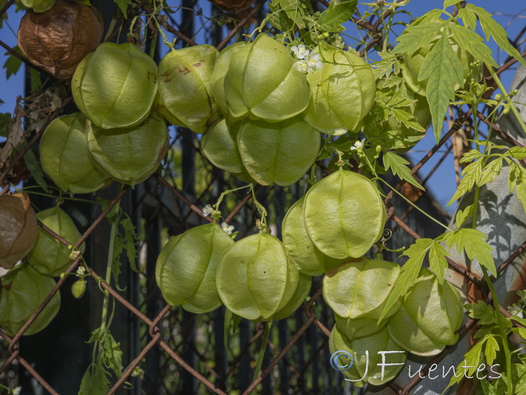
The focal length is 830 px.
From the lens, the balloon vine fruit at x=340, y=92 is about 37.3 cm away.
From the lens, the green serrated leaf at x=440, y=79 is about 34.7 cm away.
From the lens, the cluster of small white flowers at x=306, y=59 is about 37.7 cm away.
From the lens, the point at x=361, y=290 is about 37.6 cm away.
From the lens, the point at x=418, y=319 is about 37.9 cm away.
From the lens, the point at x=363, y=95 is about 37.7 cm away.
